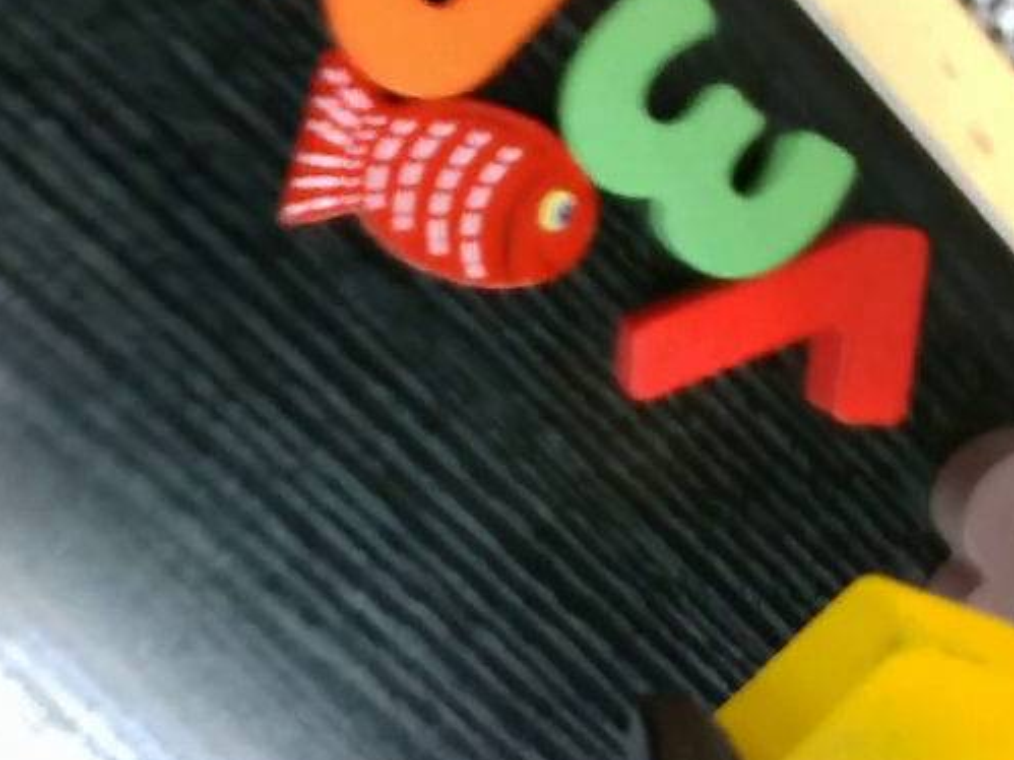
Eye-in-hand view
Tell me how wide the red fish seen at (460, 183) is. Answer in centimeters.
Approx. 2.2 centimeters
From the image, estimate how long the red fish seen at (460, 183) really is. Answer in centimeters.
Approx. 3.9 centimeters
How far from the camera would you say the red fish seen at (460, 183) is? Answer in centimeters.
Approx. 15.6 centimeters
